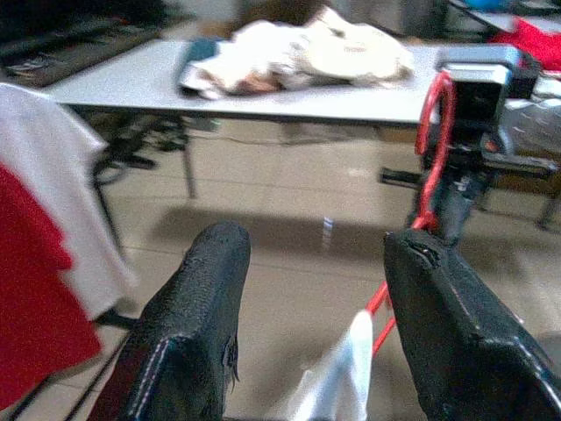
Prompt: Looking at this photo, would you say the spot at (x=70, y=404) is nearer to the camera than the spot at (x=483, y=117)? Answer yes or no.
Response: no

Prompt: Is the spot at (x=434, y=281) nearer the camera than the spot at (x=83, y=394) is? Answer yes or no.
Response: yes

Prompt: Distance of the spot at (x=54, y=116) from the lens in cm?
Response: 69.4

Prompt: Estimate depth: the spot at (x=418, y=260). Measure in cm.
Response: 7.7

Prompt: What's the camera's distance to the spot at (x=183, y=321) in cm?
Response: 5.9

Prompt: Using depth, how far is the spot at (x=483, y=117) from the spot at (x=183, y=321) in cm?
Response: 26.4

